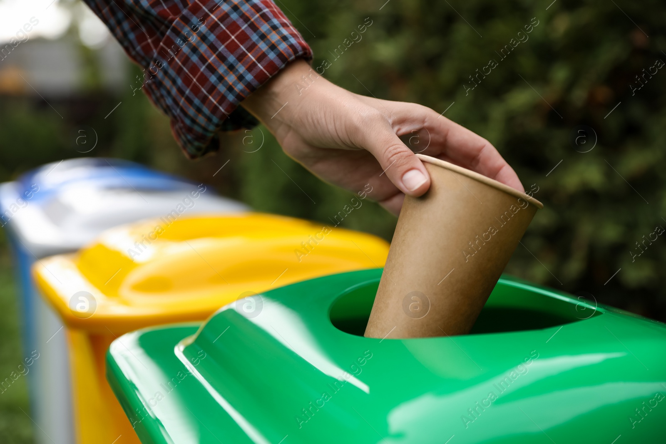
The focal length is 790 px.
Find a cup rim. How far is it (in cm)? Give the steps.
Position in the image: (480, 179)
Endpoints: (418, 154), (542, 204)
Size in the image = √((542 - 418)² + (204 - 154)²) = 134 px
Real size ≈ 8.2 cm
Depth = focal length · real size / size in the image = 790 · 8.2 / 134 = 48.3 cm
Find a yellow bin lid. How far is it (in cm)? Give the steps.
Position in the image: (192, 266)
Endpoints: (43, 290), (381, 239)
Size in the image = √((381 - 43)² + (290 - 239)²) = 342 px
Real size ≈ 32.9 cm
Depth = focal length · real size / size in the image = 790 · 32.9 / 342 = 76.0 cm
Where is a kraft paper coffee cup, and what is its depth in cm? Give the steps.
Position in the image: (448, 253)
Endpoints: (394, 337), (494, 181)
Size in the image = √((494 - 394)² + (337 - 181)²) = 185 px
Real size ≈ 11.5 cm
Depth = focal length · real size / size in the image = 790 · 11.5 / 185 = 49.1 cm
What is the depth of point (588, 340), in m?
0.476
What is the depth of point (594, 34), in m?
1.047
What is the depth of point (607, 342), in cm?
47.5
